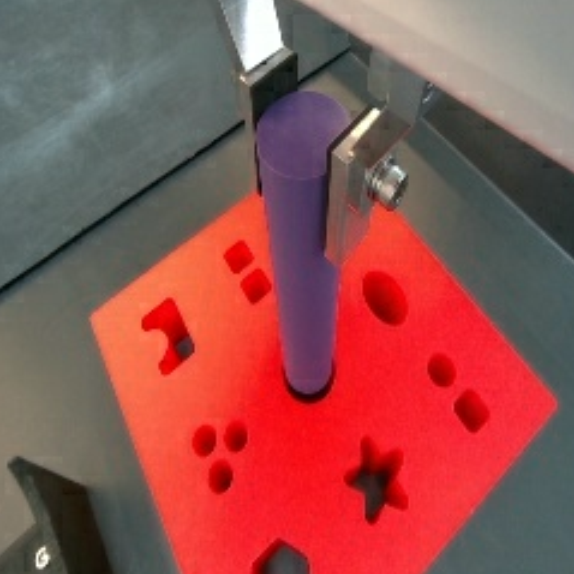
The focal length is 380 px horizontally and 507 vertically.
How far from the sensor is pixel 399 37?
7.5 centimetres

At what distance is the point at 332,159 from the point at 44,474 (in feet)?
0.766

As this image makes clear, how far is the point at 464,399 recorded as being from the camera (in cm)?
24.8

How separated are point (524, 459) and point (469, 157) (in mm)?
221

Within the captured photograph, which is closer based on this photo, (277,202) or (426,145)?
(277,202)

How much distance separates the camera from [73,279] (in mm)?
346

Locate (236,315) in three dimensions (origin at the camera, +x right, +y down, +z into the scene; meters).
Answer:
(-0.036, 0.016, 0.270)

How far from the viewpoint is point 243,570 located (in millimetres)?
208

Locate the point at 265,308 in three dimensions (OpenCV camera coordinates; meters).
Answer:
(-0.016, 0.012, 0.271)

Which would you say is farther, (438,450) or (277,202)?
(438,450)

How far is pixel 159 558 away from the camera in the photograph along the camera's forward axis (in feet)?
0.838

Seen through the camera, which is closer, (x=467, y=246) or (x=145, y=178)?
(x=467, y=246)

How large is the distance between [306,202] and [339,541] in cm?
15.8

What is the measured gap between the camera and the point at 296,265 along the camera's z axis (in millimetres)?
147

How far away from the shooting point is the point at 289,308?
0.564 ft

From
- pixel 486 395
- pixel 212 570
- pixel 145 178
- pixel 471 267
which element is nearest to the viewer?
pixel 212 570

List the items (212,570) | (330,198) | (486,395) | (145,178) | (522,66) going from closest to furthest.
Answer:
(522,66)
(330,198)
(212,570)
(486,395)
(145,178)

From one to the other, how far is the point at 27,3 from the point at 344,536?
0.419 metres

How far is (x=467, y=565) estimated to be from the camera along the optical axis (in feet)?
0.805

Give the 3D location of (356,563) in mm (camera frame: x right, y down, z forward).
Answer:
(38, 115, 206)

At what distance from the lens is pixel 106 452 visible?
0.284 metres

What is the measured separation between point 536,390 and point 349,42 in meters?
0.360
